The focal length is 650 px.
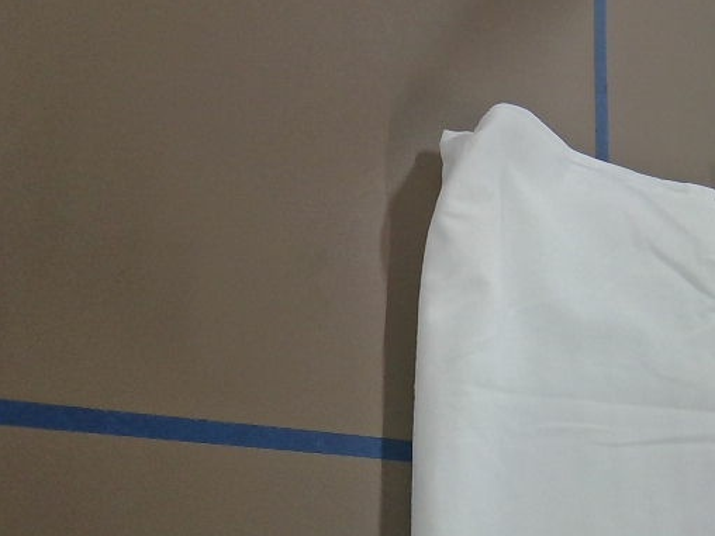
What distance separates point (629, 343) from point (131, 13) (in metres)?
0.316

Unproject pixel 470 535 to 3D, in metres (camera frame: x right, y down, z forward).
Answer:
(0.053, 0.124, 0.300)

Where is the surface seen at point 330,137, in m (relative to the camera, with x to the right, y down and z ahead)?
(-0.014, -0.068, 0.344)

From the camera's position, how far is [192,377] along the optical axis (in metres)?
0.290

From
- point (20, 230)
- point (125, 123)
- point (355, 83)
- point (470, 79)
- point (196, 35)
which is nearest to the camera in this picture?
point (20, 230)

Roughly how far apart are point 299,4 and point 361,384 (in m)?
0.206

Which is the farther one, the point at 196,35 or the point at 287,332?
the point at 196,35

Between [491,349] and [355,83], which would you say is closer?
[491,349]

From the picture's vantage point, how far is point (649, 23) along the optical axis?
0.447m

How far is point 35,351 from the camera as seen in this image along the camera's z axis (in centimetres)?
27.4

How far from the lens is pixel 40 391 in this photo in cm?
27.1

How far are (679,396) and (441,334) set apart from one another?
16.2 cm

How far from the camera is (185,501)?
0.276m

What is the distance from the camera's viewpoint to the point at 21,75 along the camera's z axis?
0.986 feet

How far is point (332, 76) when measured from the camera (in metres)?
0.353

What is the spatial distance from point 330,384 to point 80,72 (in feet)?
0.609

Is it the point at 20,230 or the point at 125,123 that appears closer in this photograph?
the point at 20,230

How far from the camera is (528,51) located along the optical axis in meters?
0.404

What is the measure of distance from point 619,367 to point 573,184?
0.108 meters

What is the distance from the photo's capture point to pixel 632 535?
0.338 meters

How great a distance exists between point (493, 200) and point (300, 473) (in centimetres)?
16.5

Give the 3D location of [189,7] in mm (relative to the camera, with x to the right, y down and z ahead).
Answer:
(-85, -131, 336)

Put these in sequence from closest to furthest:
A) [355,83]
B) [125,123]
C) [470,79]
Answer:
[125,123] < [355,83] < [470,79]
